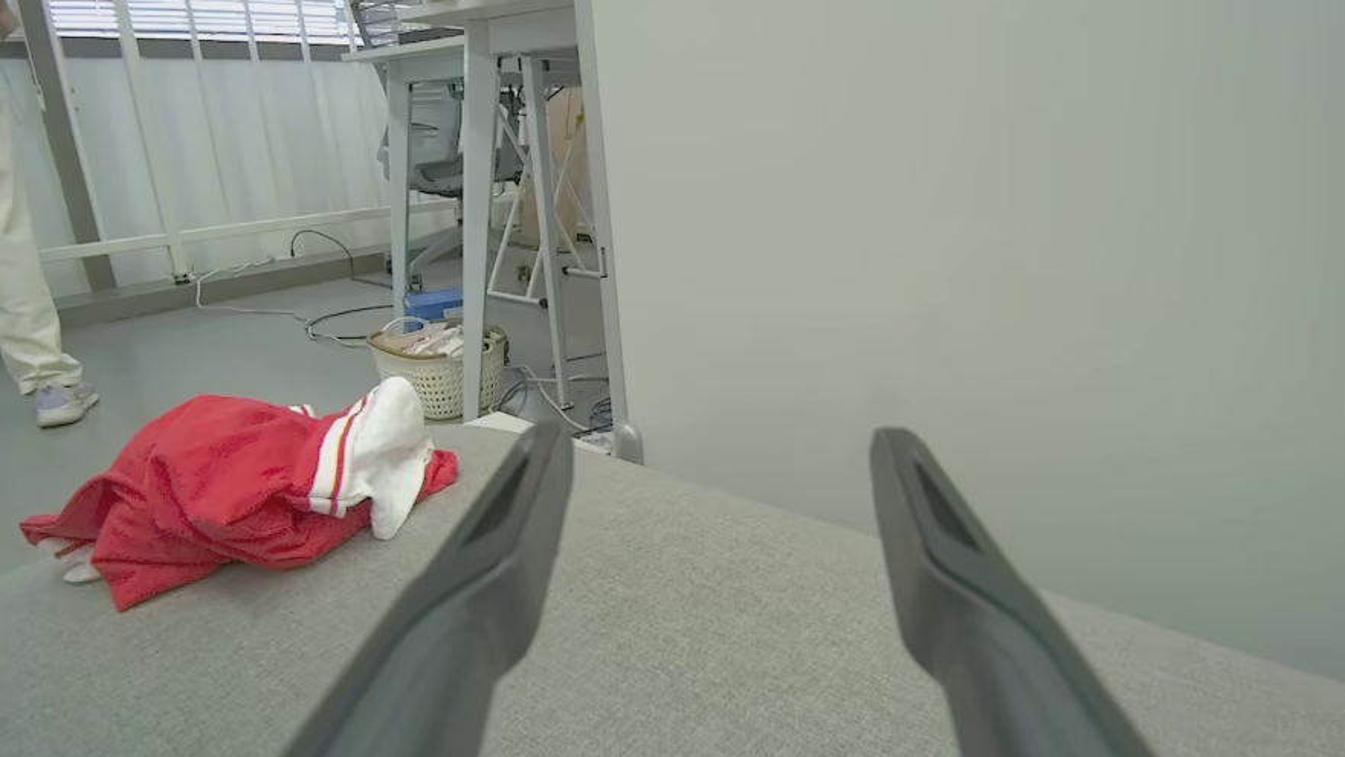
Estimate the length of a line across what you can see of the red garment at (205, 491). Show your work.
Real size ≈ 18.6 cm
Edges: (27, 536), (348, 457)
Size in pixels = √((348 − 27)² + (536 − 457)²) = 331 px
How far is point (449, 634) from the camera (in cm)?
7.6
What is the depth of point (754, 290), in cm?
71.1
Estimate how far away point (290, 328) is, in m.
2.361
